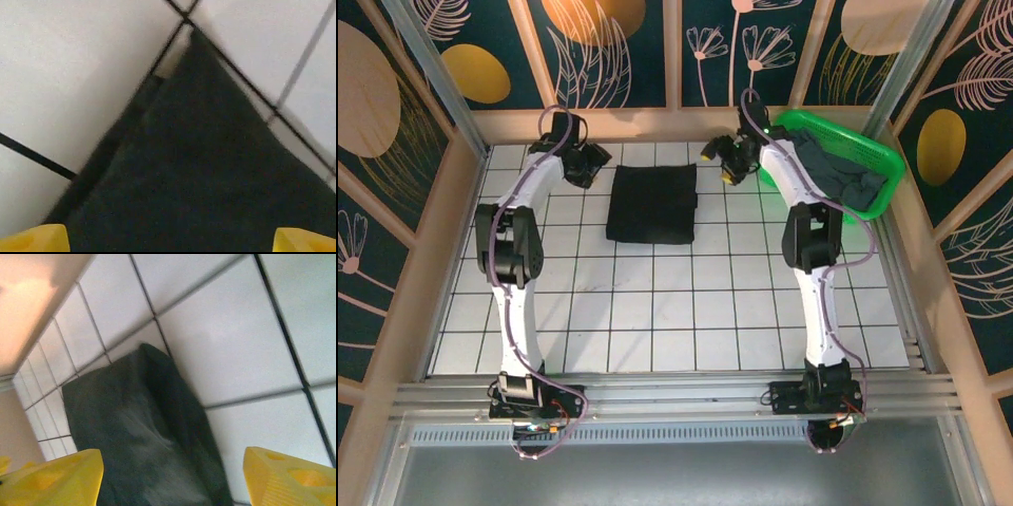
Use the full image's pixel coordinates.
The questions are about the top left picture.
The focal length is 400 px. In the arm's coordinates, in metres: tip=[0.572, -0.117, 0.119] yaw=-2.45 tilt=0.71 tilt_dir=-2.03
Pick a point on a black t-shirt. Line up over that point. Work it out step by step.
Black t-shirt: pixel (217, 191)
Where the gripper would land: (24, 144)
Gap right in the picture ≈ 0.100 m
Gap up in the picture ≈ -0.042 m
Picture right, in the arm's axes = (cos(yaw), sin(yaw)) = (cos(-2.45), sin(-2.45)) = (-0.770, -0.638)
Picture up, in the arm's axes = (-sin(yaw), cos(yaw)) = (0.638, -0.770)
Move = gap right × picture right + gap up × picture up = 0.100 × (-0.770, -0.638) + (-0.042) × (0.638, -0.770) = (-0.104, -0.031) m
Target = tip + move = (0.572, -0.117) + (-0.104, -0.031) = (0.468, -0.148) m
Distance to move = √((-0.104)² + (-0.031)²) = 0.109 m
Lined up to begin with (within 0.02 m)? 0.109 ≥ 0.02, so no
